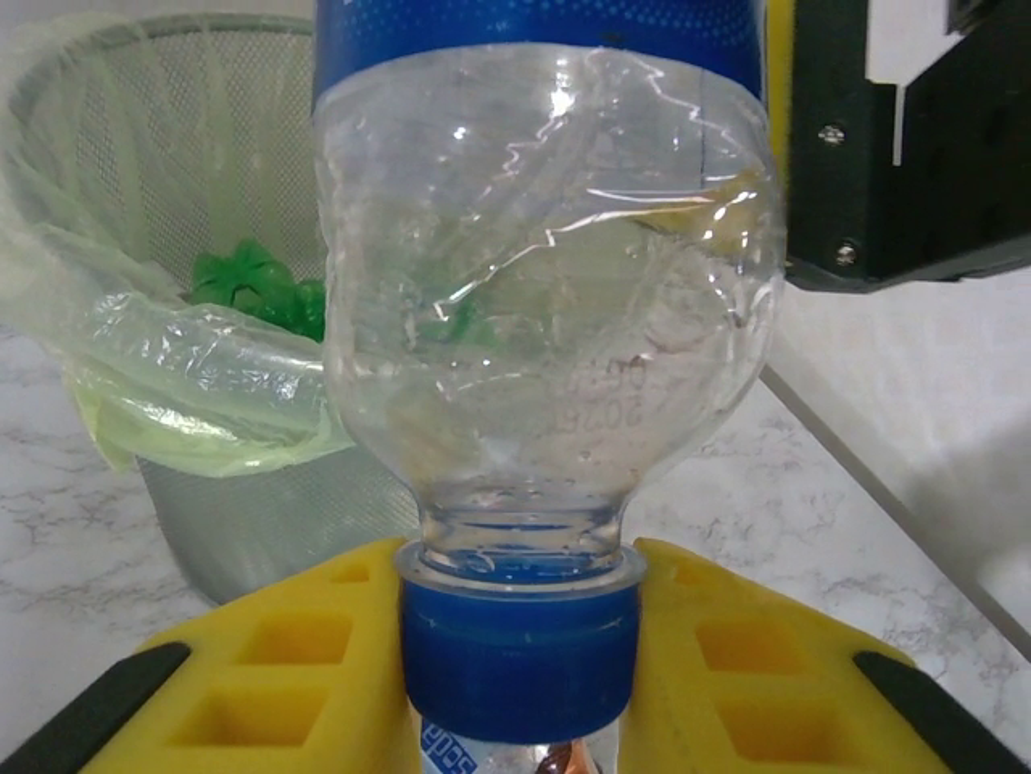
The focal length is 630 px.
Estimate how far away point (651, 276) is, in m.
0.064
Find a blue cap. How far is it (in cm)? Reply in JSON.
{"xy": [535, 668], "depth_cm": 6.4}
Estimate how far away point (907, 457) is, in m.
0.677
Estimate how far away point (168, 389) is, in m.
0.196
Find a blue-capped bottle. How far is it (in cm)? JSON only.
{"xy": [550, 194], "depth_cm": 6.0}
